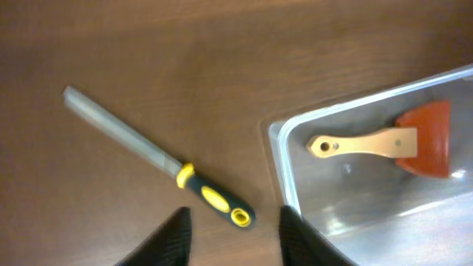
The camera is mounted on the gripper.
**How far does the scraper sit from the gripper fingertips?**
About 25.3 centimeters.

**need to line the fingers up with the file, which way, left or right?**
Should be left.

**fingertips to the file, forward component along the gripper's pointing direction only?**
17.2 centimeters more.

